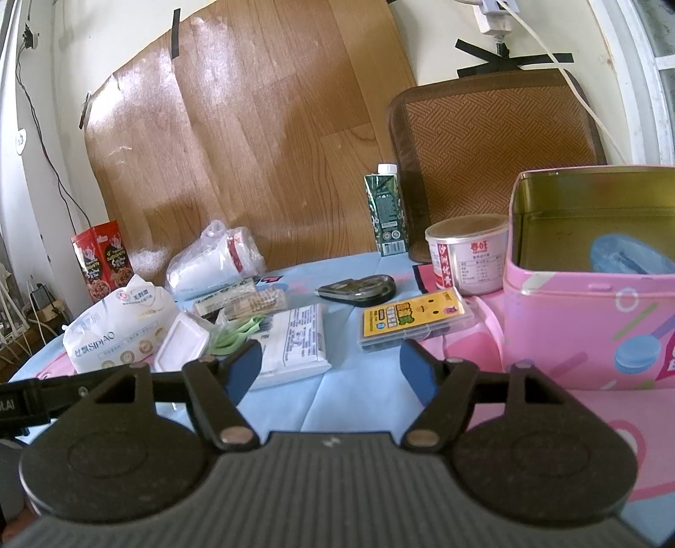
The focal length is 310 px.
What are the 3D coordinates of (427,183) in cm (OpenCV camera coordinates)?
(14.5, -13.7, 44.6)

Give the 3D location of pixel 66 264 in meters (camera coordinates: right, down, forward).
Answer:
(-0.706, -0.027, 0.624)

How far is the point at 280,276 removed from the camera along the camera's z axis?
1.535ft

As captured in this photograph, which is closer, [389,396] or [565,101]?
[389,396]

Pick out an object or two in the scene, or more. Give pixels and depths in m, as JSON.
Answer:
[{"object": "pink tin", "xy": [591, 321], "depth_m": 0.107}]

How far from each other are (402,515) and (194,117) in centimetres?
63.3

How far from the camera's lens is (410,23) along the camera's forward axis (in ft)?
1.207

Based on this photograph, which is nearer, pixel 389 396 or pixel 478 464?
pixel 478 464

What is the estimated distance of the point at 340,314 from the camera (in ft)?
0.968

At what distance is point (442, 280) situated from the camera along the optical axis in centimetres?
27.4

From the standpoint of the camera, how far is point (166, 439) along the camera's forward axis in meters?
0.051

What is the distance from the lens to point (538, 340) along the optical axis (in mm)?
130

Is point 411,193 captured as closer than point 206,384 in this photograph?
No

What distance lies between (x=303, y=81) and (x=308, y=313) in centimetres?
37.4

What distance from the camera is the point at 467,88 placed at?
0.376 metres

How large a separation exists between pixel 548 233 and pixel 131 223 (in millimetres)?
802

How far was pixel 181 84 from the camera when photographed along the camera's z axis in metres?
0.480

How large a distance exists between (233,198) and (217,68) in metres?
0.252
